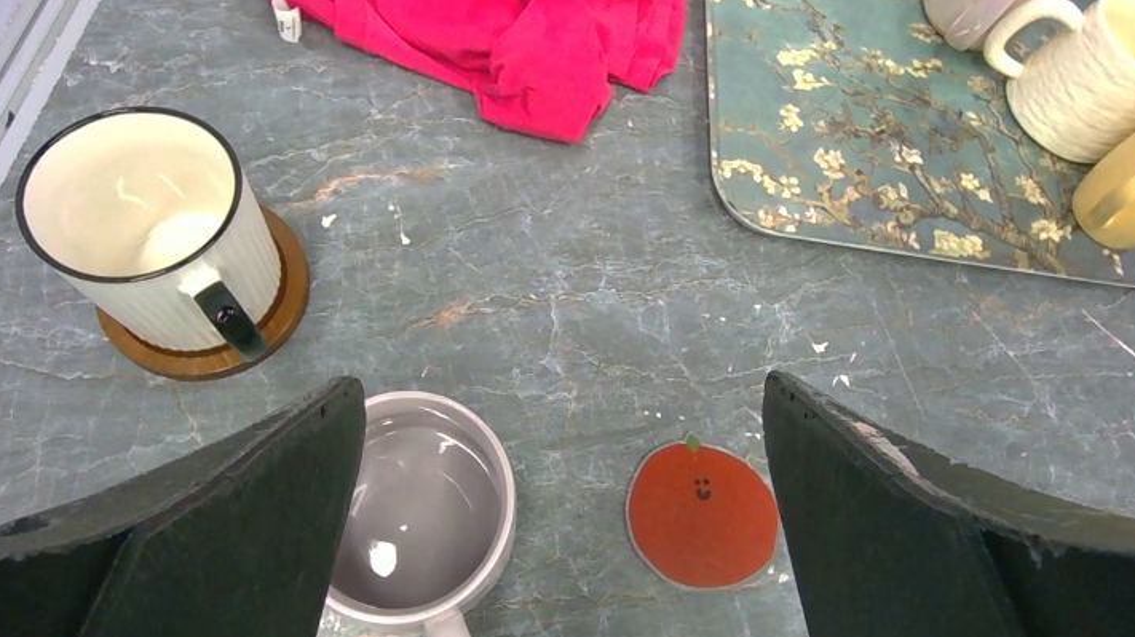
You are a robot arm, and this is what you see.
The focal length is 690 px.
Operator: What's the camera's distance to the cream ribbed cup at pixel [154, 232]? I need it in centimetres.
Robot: ~36.2 centimetres
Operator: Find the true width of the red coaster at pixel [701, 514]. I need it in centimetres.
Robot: ~8.7 centimetres
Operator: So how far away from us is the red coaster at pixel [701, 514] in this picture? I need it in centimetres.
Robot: ~38.2 centimetres
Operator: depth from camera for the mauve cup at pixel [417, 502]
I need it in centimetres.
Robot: ~35.5 centimetres
